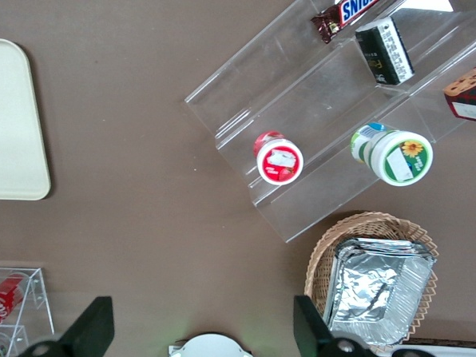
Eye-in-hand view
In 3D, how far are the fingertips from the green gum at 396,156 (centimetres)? That's about 25.0 centimeters.
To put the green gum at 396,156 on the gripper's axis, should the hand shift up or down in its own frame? It's up.
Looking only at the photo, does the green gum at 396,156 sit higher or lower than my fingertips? In the photo, the green gum at 396,156 appears higher than the fingertips.
